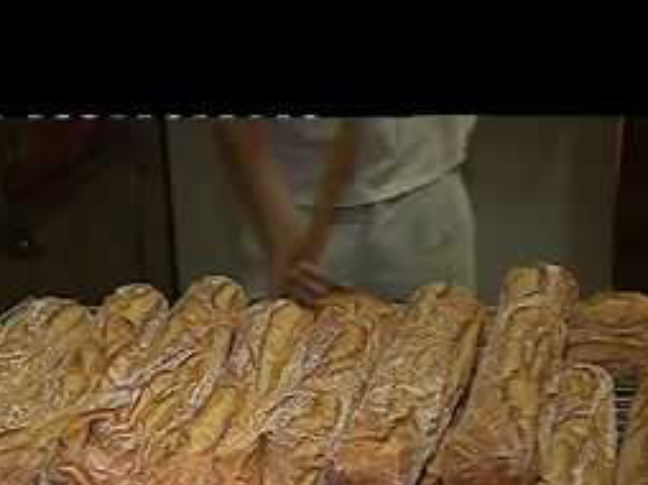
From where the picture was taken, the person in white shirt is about 2.52 m away.
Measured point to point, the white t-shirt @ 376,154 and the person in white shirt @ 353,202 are 0.12 m apart.
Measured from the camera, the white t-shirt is 2.41 m away.
